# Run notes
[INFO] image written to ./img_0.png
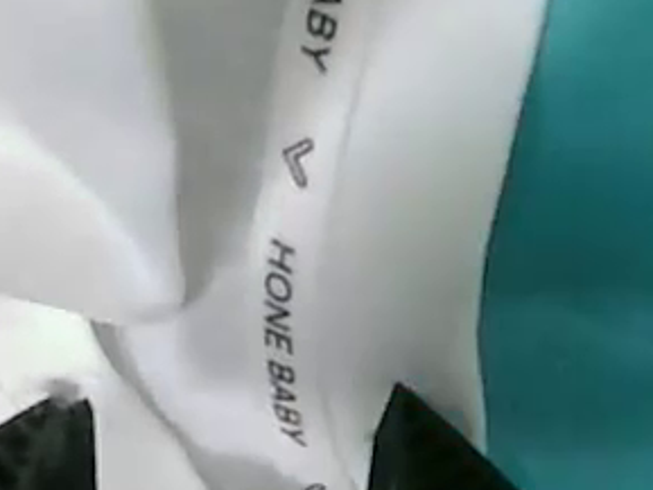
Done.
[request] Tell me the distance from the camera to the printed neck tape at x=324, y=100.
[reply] Approximately 123 mm.
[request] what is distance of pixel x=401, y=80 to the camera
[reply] Approximately 119 mm.
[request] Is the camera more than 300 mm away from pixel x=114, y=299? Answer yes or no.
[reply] No.
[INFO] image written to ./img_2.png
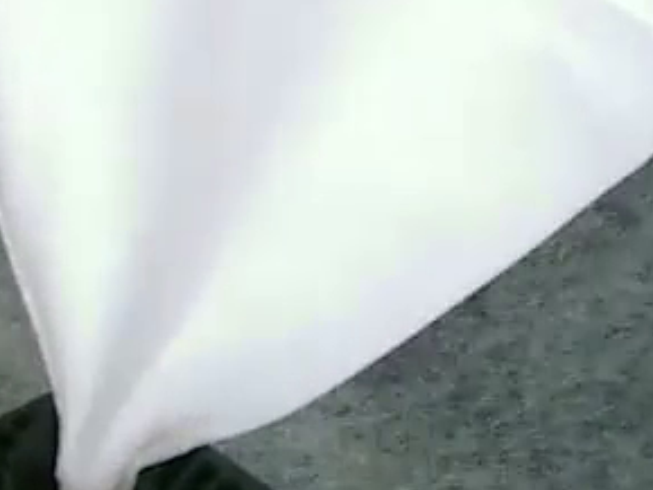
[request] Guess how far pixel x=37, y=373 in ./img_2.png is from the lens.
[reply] Approximately 192 mm.
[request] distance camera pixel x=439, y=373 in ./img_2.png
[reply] Approximately 207 mm.
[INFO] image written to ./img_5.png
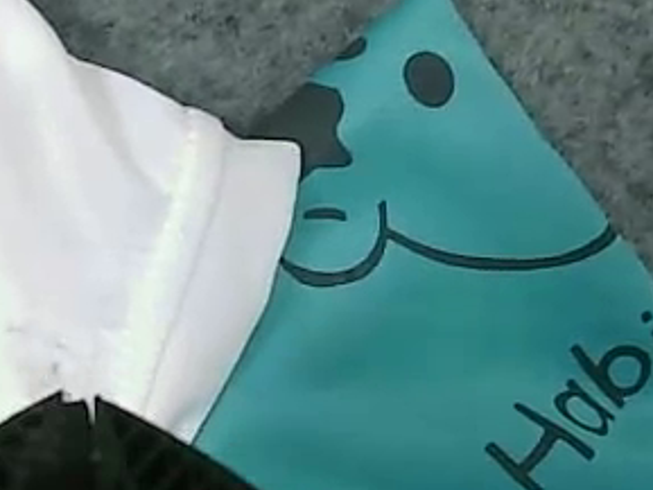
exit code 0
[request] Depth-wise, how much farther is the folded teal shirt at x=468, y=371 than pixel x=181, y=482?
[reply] Approximately 107 mm.
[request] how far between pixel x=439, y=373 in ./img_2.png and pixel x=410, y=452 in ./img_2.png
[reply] Approximately 19 mm.
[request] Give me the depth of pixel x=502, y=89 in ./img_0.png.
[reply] Approximately 119 mm.
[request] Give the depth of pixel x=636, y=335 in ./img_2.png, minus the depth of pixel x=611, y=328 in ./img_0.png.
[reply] 80 mm.
